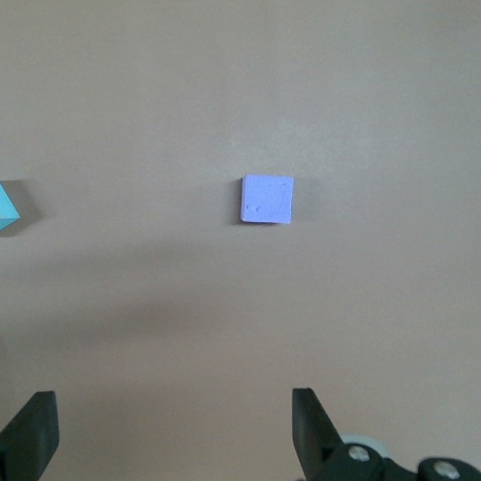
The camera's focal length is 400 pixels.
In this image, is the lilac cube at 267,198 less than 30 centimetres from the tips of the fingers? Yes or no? No
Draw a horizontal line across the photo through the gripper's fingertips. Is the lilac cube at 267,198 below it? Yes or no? No
